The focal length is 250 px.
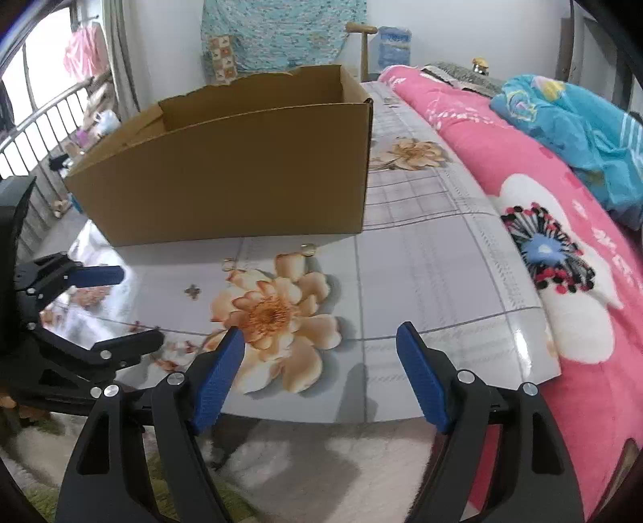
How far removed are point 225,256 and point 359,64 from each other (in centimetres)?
212.0

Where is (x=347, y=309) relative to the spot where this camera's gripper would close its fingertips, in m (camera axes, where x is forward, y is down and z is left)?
(0.038, -0.006, -0.019)

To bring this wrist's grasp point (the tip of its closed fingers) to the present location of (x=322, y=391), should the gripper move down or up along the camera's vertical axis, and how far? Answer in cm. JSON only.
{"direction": "down", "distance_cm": 3.8}

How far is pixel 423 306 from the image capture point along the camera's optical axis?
155mm

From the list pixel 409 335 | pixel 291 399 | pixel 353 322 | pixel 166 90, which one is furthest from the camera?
pixel 166 90

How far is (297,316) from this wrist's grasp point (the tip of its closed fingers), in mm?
41

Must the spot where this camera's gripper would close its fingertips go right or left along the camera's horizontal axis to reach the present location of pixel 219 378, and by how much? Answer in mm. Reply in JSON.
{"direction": "left", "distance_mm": 39}

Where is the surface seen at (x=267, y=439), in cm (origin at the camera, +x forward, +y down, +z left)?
(16.3, 14.2, 4.2)

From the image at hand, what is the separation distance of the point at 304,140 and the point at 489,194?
0.219 m

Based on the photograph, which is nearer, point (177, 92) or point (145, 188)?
point (145, 188)

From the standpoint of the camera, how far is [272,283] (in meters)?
0.185

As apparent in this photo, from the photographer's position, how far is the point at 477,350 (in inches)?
4.85

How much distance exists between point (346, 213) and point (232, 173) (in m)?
0.092

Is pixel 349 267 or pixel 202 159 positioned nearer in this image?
pixel 202 159

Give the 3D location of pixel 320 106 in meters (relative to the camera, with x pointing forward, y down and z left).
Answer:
(0.119, -0.090, -0.001)

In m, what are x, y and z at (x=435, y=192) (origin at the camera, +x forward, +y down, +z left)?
(0.217, -0.072, -0.114)

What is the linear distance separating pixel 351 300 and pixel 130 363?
0.159 meters

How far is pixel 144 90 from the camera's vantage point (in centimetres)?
111.1

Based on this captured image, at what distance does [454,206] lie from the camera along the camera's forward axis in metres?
0.198

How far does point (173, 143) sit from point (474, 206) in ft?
0.834

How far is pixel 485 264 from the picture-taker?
0.156 metres

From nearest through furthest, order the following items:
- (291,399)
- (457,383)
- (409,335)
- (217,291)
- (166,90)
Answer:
(457,383)
(409,335)
(291,399)
(217,291)
(166,90)

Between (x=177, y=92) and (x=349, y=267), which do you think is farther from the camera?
(x=177, y=92)

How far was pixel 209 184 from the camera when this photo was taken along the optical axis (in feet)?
0.537

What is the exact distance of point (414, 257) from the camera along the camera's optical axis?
0.593ft

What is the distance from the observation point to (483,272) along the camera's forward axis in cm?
15.3
